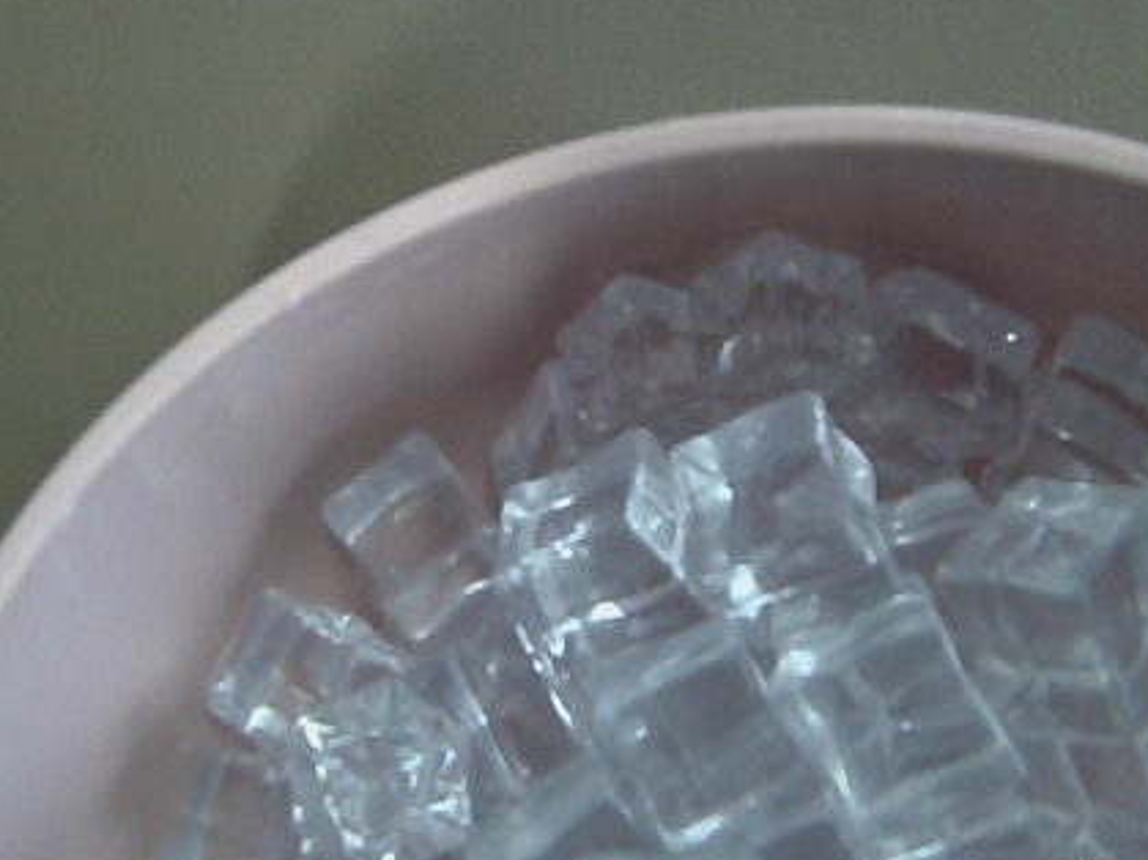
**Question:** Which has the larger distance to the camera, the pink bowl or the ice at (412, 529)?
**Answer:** I think the ice.

